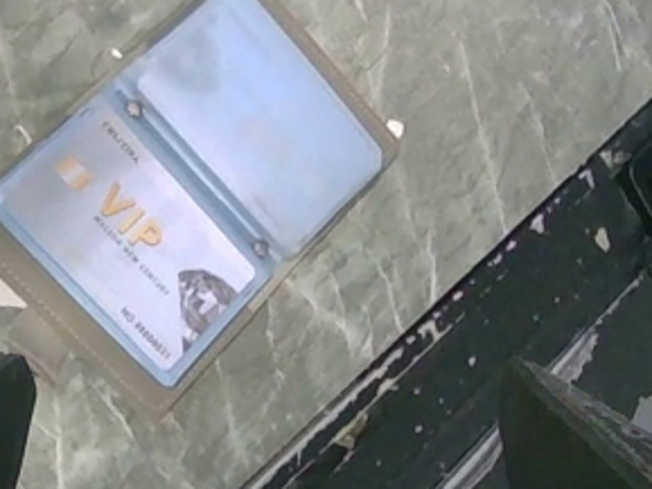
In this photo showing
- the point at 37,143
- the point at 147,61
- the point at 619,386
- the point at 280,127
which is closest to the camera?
the point at 37,143

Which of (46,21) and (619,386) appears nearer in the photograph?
(46,21)

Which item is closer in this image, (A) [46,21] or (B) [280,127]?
(A) [46,21]

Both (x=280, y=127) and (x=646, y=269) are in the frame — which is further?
(x=646, y=269)

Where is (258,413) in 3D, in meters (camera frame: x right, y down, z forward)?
(-0.027, 0.067, 0.349)

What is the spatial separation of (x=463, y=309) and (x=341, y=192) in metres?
0.085

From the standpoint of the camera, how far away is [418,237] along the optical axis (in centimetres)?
39.3

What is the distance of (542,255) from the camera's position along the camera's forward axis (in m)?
0.426

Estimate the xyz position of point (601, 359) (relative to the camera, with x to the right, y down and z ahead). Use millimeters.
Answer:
(134, 56, 433)

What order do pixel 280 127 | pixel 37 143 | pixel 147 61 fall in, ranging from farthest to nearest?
1. pixel 280 127
2. pixel 147 61
3. pixel 37 143

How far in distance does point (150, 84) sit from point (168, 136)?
0.020 m

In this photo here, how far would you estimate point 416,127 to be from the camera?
399 mm

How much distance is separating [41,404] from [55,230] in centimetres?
6.2

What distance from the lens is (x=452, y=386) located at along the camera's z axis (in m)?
0.394

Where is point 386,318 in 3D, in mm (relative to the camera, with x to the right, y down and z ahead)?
(26, 32, 382)

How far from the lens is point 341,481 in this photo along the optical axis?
0.364 meters

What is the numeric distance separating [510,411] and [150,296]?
0.202 m

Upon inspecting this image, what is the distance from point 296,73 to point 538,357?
0.578ft

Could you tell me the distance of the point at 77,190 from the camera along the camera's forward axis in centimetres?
31.2

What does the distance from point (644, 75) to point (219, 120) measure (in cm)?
25.0

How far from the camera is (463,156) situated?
0.410 m

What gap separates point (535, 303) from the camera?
421 millimetres

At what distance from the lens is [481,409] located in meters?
0.400
